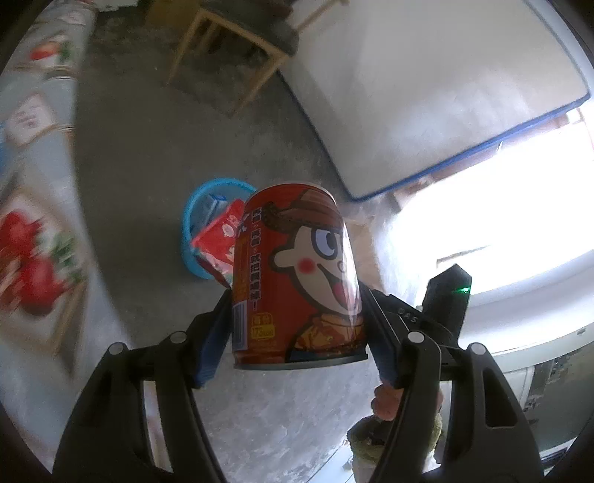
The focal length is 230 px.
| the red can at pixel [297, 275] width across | 6 centimeters |
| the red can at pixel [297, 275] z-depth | 9 centimeters |
